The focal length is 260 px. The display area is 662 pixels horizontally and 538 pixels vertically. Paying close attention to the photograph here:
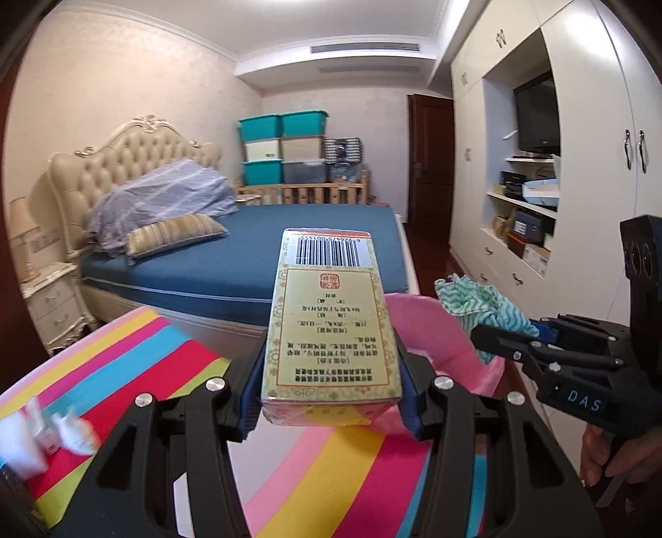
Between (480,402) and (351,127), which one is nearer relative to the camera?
(480,402)

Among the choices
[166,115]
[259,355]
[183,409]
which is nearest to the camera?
[183,409]

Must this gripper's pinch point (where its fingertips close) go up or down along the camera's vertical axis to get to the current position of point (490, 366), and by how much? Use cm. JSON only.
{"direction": "down", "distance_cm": 7.0}

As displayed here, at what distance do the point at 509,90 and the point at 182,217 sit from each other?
246.6cm

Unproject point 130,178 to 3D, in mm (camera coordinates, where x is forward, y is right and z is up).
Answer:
(1458, -1587, 740)

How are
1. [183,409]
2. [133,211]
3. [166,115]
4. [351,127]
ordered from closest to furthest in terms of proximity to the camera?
[183,409] → [133,211] → [166,115] → [351,127]

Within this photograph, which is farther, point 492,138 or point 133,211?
point 492,138

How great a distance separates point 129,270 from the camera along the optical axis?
95.0cm

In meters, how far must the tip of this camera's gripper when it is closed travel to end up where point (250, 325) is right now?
0.794

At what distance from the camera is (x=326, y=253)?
0.128 m

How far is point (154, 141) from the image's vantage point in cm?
161.6

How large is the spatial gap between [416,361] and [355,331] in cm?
2.6

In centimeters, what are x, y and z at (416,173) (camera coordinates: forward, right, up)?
(330.3, 121.7, 141.0)

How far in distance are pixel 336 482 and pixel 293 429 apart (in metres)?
0.066

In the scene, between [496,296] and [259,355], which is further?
[496,296]

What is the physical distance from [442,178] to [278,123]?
7.795 feet

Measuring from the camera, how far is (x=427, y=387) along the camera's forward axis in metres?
0.075

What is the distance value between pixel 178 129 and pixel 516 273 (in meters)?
3.117

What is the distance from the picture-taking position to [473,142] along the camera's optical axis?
176.5 cm

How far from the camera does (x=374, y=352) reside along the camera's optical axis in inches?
3.64

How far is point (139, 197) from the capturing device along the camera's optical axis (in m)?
1.226

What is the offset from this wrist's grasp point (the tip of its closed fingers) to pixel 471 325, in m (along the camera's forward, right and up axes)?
(0.026, 0.098, -0.002)

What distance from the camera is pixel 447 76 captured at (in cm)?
233.7

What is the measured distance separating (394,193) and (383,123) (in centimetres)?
112.9

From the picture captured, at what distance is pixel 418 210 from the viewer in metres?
3.491

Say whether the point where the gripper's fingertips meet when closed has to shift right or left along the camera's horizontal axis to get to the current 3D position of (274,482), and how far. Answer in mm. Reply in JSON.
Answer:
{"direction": "left", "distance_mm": 45}

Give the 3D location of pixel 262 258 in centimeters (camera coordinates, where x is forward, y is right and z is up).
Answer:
(98.0, -26.8, 5.5)
